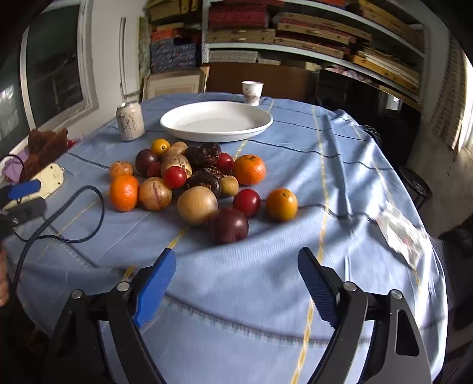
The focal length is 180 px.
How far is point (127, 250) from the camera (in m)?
0.16
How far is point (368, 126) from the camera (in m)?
1.04
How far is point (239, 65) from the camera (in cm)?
113.3
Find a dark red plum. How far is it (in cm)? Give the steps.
Position in the image: (229, 226)
Endpoints: (209, 228), (248, 222)
Size in pixels = √((248 − 209)² + (228 − 222)²) = 39 px
Real size ≈ 3.8 cm
Distance from the camera = focal length × real size ÷ size in pixels = 180 × 3.8 ÷ 39 = 17.5 cm
